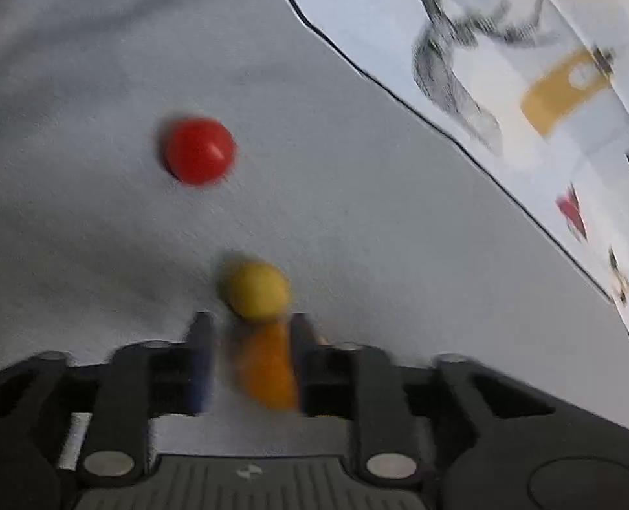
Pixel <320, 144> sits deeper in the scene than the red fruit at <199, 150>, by 8.1 cm.
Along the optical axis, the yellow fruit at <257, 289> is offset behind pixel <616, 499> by 15.7 cm.
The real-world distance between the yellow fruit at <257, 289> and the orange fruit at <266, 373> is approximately 3.7 cm.
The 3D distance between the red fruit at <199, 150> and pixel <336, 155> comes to 10.9 cm.
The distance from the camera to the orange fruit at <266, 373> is 19.8 cm.
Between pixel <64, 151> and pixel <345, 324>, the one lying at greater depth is pixel <345, 324>.
